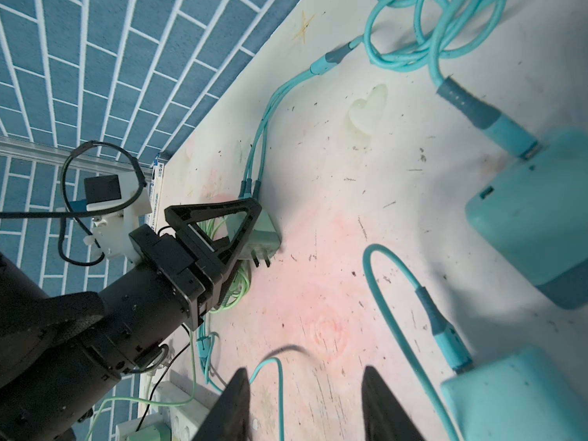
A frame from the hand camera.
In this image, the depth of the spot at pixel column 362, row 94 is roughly twenty centimetres.
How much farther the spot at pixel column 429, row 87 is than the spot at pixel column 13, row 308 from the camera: four centimetres.
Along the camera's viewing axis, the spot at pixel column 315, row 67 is twenty-four centimetres out.
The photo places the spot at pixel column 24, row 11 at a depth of thirty-four centimetres.
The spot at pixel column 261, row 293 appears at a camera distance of twenty-eight centimetres.
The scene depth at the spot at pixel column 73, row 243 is sixty-seven centimetres.
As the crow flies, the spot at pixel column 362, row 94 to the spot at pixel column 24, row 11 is forty-two centimetres.
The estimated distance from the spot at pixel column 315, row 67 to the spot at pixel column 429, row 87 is eleven centimetres.
